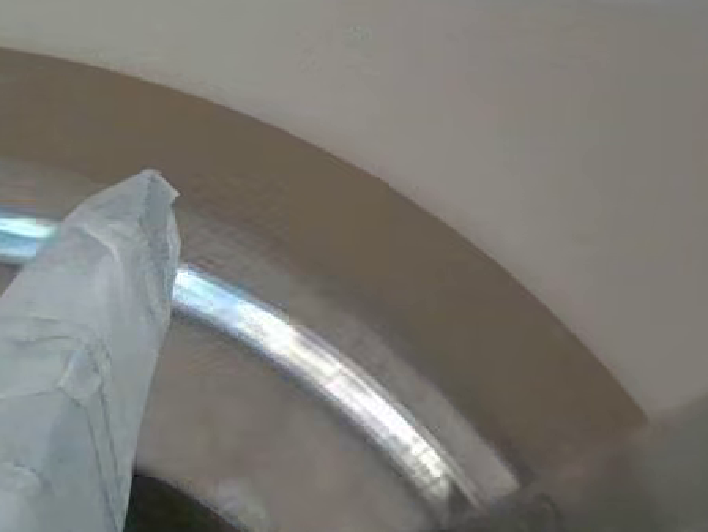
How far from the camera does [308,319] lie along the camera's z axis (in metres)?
0.19

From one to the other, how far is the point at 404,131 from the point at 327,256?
0.130ft

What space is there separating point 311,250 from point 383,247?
0.050 ft

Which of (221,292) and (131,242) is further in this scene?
(221,292)

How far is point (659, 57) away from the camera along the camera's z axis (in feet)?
0.86

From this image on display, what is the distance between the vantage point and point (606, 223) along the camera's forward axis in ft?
0.76

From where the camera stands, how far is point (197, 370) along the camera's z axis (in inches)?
7.32

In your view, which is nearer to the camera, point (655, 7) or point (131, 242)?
point (131, 242)

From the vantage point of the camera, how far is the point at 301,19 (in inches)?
9.08

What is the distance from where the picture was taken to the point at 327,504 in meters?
0.18

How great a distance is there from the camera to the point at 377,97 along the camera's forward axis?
227 mm

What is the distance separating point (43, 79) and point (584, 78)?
0.415 feet

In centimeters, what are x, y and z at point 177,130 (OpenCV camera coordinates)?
(-3.3, -2.7, 20.5)

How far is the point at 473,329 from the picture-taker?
0.670ft

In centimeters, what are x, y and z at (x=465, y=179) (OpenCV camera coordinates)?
(2.5, -1.9, 22.4)

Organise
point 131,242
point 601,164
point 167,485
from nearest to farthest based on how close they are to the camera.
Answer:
point 131,242, point 167,485, point 601,164

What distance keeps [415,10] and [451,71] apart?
18 mm

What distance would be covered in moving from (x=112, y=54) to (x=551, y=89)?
102mm

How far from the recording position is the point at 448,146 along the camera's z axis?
22.7 centimetres

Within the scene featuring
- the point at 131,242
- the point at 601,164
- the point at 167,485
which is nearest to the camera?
the point at 131,242

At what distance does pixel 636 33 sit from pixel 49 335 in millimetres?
207

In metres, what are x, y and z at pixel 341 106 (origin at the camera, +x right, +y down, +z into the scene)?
(-0.002, -0.035, 0.223)
